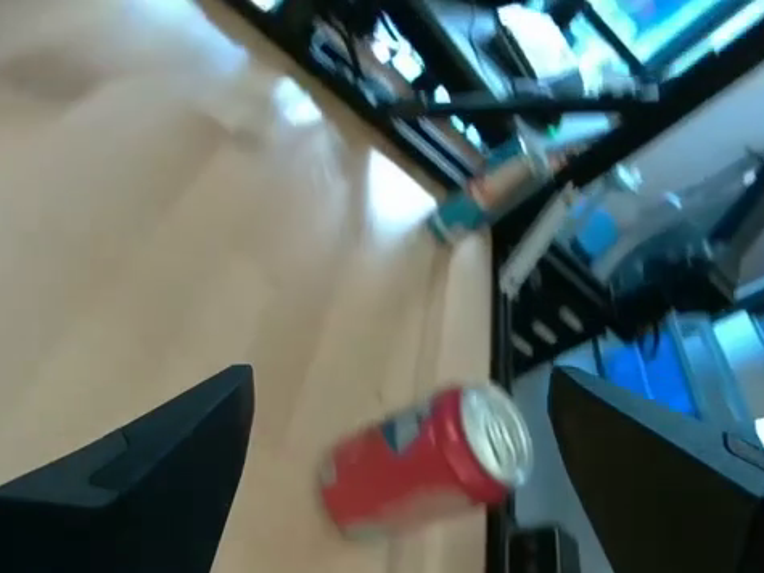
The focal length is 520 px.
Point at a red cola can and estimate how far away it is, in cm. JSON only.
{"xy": [438, 461], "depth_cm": 26.1}
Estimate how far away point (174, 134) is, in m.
0.41
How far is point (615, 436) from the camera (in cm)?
8.3
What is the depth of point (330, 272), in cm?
44.2
